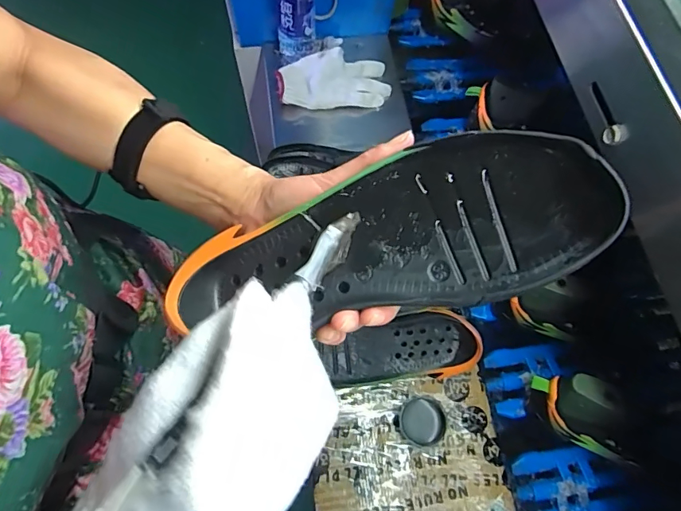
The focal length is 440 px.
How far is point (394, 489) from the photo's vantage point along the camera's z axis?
0.548 metres

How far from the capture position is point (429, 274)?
0.865 feet

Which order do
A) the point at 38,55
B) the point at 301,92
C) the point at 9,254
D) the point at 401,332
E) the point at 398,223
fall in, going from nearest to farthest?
the point at 9,254 → the point at 398,223 → the point at 38,55 → the point at 401,332 → the point at 301,92

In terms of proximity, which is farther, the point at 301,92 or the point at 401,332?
the point at 301,92

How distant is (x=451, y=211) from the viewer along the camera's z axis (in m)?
0.264

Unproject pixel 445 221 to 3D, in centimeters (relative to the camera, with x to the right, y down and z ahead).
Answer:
(6.2, -2.0, 26.5)

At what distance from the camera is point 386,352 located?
0.577 m

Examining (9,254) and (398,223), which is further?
(398,223)

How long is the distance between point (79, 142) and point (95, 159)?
16 millimetres

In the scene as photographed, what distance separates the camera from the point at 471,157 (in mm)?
255

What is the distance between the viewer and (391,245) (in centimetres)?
27.2

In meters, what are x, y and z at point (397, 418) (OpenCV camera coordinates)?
(0.073, 0.210, 0.573)

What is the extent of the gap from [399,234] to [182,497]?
17.6cm

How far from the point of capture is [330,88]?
0.739 metres

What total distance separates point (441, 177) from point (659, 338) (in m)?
0.627

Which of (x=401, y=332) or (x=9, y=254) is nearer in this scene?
(x=9, y=254)

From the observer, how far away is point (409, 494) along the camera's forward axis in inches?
21.51

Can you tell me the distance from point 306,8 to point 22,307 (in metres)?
0.649

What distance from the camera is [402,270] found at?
0.269 meters

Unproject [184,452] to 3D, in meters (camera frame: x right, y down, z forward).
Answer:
(-0.062, 0.078, 0.176)

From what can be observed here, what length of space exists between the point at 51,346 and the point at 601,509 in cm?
67.7

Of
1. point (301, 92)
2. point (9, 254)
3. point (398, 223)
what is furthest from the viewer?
point (301, 92)

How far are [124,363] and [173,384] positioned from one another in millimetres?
164
